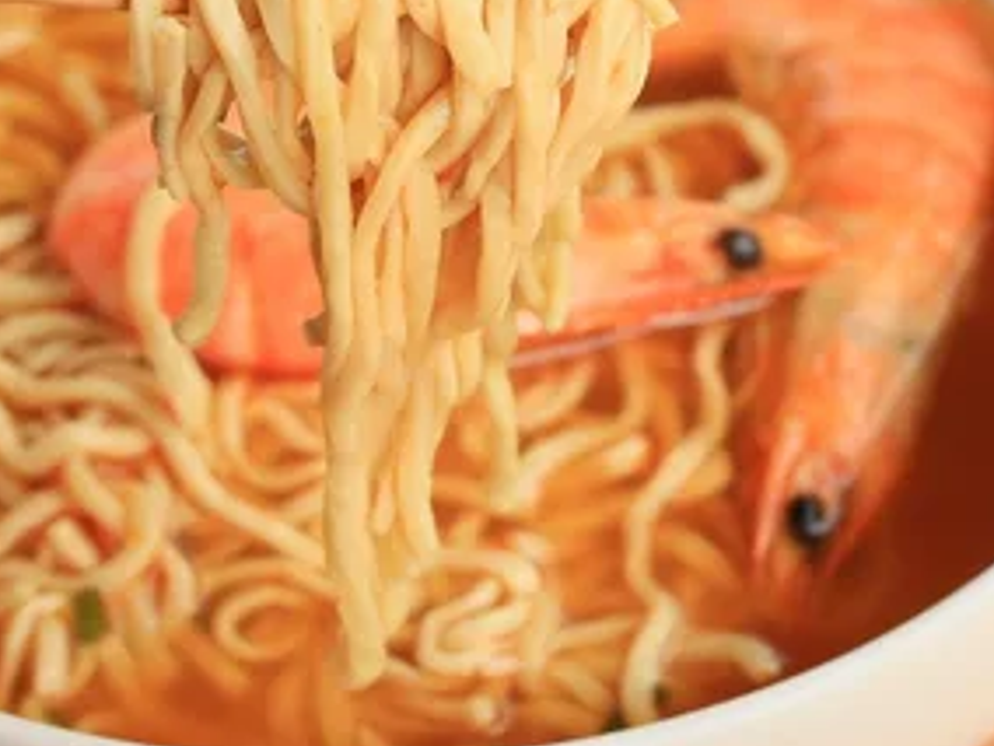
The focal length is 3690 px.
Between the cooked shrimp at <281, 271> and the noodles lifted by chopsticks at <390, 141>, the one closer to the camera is the noodles lifted by chopsticks.
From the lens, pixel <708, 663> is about 43.0 cm away.
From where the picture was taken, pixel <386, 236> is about 38.0 cm away.
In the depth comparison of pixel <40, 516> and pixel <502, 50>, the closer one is pixel <502, 50>.
